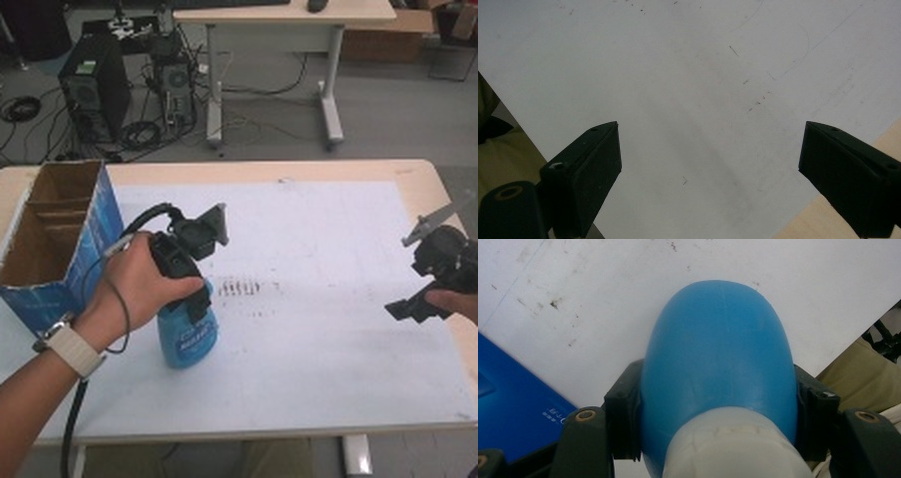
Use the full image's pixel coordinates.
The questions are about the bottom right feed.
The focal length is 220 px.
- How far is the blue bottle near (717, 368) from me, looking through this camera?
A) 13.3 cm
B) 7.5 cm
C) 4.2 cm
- B) 7.5 cm
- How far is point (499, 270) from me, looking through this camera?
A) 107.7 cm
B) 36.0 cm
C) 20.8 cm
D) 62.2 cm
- C) 20.8 cm
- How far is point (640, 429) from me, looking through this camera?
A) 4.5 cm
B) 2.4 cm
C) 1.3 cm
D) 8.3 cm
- D) 8.3 cm
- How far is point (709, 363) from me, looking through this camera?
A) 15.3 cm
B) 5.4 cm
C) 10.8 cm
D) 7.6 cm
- D) 7.6 cm
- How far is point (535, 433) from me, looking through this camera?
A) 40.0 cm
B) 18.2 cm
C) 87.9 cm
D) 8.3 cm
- B) 18.2 cm
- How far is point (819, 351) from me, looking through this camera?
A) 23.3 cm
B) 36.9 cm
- A) 23.3 cm
